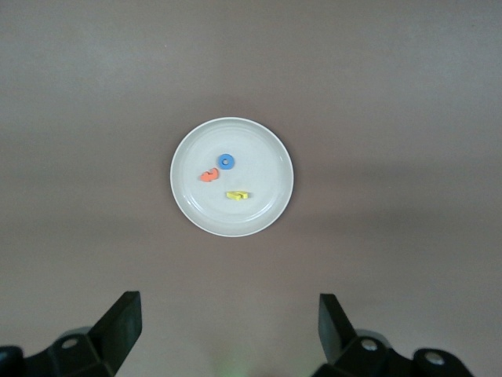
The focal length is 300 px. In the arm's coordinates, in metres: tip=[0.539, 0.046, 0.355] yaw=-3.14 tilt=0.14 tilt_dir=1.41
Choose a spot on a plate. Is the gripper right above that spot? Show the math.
Plate: at (232, 166)
Spot straight below the gripper: (248, 172)
Offset right in the image ≈ -0.027 m
Offset up in the image ≈ 0.010 m
Image right, in the arm's axes = (cos(yaw), sin(yaw)) = (cos(-3.14), sin(-3.14)) = (-1.000, -0.002)
Image up, in the arm's axes = (-sin(yaw), cos(yaw)) = (0.002, -1.000)
Move = offset right · image right + offset up · image up = -0.027 · (-1.000, -0.002) + 0.010 · (0.002, -1.000) = (0.027, -0.010) m
Target = tip + move = (0.539, 0.046) + (0.027, -0.010) = (0.566, 0.036) m
Length of the move = √(0.027² + (-0.010)²) = 0.029 m
Lined up (within 0.02 m)? 0.029 ≥ 0.02, so no
